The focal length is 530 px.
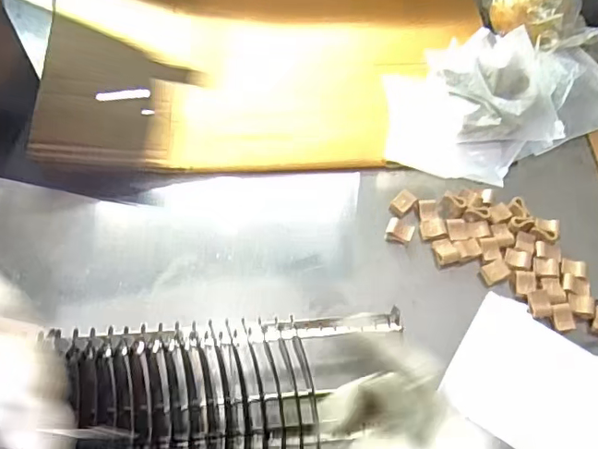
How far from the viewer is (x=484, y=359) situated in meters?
0.514

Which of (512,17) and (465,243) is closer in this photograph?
(465,243)

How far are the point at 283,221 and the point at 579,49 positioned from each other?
0.464 metres

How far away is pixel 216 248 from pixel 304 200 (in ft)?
0.391

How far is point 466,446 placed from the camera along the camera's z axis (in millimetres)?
261

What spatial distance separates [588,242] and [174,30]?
56.0cm

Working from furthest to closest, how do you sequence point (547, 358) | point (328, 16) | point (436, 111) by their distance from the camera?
point (328, 16) > point (436, 111) > point (547, 358)

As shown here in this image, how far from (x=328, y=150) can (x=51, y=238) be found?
0.330 meters

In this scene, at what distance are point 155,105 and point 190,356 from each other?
0.987 feet

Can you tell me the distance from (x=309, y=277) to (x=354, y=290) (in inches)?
1.93

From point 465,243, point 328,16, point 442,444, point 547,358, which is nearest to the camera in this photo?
point 442,444

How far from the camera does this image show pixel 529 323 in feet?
1.756

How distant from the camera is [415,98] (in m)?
0.651

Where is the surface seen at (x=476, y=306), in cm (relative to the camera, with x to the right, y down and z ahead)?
(18.3, 8.4, 54.4)

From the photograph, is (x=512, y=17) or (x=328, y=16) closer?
(x=512, y=17)

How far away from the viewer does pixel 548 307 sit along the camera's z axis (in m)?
0.538

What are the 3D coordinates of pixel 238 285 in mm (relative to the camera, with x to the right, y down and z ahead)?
(-62, 63, 543)

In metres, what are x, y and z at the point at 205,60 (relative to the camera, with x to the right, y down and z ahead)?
(-0.115, -0.200, 0.647)

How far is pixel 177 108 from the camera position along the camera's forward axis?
0.623m

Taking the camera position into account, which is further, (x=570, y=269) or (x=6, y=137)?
(x=6, y=137)

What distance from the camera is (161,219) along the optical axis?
590mm

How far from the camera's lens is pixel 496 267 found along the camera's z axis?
0.562 metres

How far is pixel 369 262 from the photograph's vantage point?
56.8 centimetres
